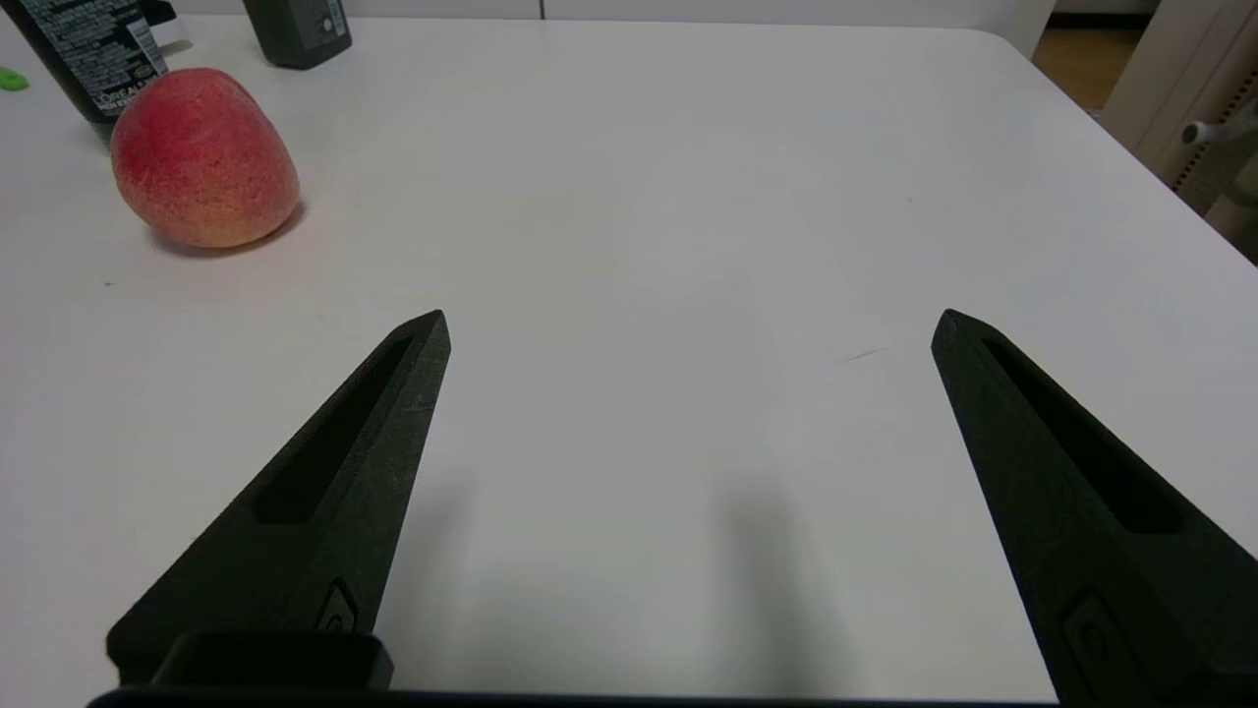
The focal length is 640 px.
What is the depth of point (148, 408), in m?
0.252
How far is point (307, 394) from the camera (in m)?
0.256
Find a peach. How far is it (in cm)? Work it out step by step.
Location: (202, 163)
Edges: (136, 212), (265, 118)
Size in pixels = √((265 − 136)² + (212 − 118)²) = 160 px
Real size ≈ 7.4 cm
Depth = focal length × real size / size in pixels = 640 × 7.4 / 160 = 29.6 cm
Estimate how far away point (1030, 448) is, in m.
0.101
